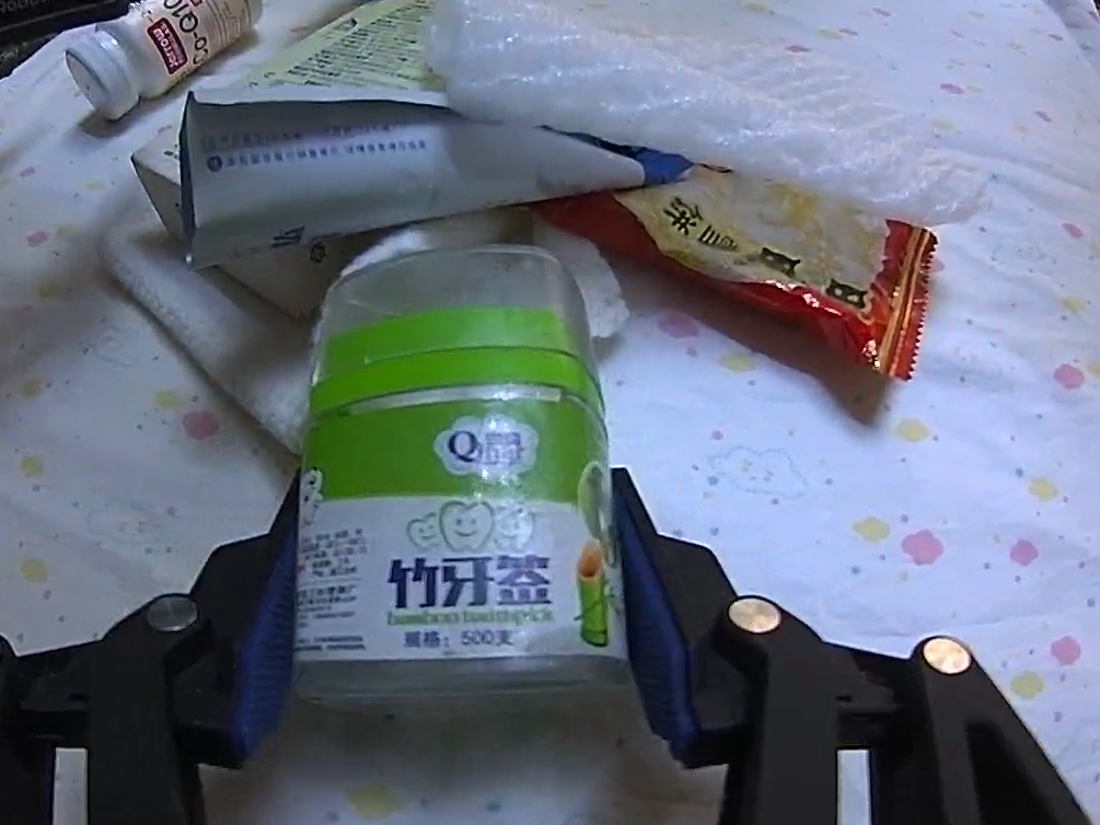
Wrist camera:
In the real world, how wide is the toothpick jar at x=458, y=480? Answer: approximately 4.5 cm
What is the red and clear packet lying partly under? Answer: The white translucent packing material.
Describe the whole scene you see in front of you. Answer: Your two black and blue gripper jaws are around a clear container with a green and white label, above a white cloth with a pastel flower and cloud pattern. Behind it are a folded white cloth, a pale box or carton, a red and clear snack packet and a piece of white translucent packing material. A white bottle with a printed label lies on its side at the upper left.
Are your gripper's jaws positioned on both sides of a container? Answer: Yes, there is a jaw on the left and right sides of the container.
